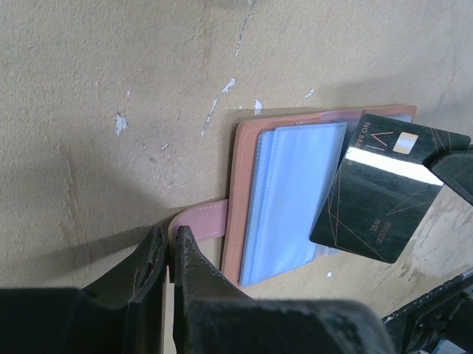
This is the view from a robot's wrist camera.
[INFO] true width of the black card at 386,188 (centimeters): 5.3
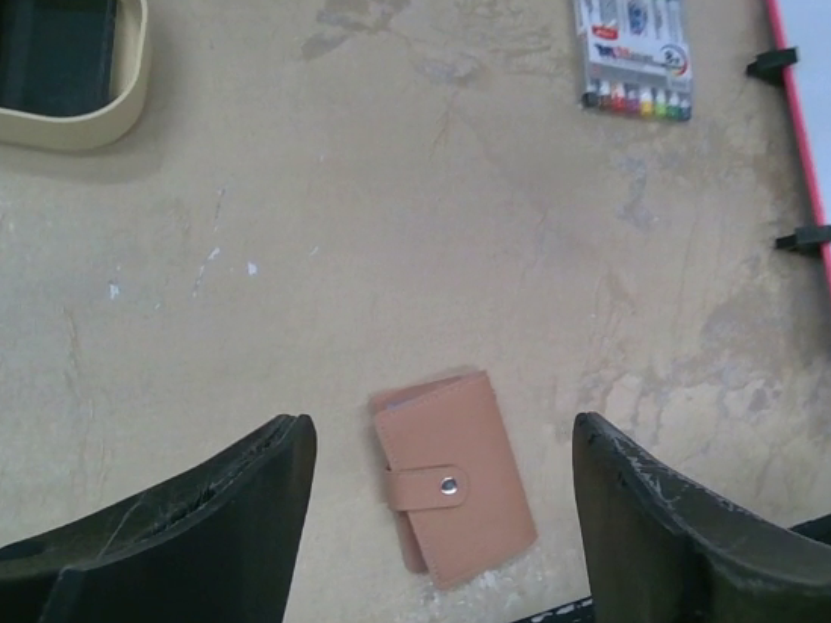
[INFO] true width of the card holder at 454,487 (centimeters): 7.9
